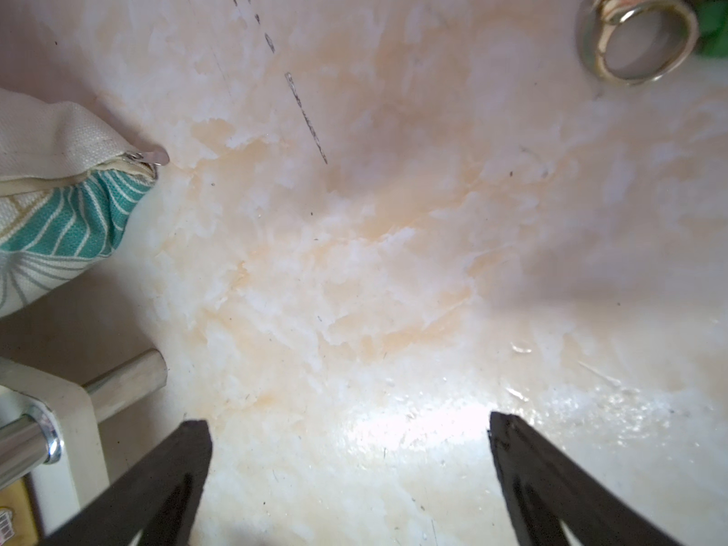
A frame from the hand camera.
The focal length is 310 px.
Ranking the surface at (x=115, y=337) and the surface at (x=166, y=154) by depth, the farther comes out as the surface at (x=115, y=337).
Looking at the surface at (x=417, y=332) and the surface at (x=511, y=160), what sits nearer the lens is the surface at (x=511, y=160).
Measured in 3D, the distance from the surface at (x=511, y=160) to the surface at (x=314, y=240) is 9.1 centimetres.
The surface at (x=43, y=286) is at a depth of 17.2 centimetres.
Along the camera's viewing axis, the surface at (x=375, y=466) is 16.9 centimetres out.
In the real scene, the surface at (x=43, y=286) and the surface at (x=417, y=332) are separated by 21.8 centimetres, point to point.
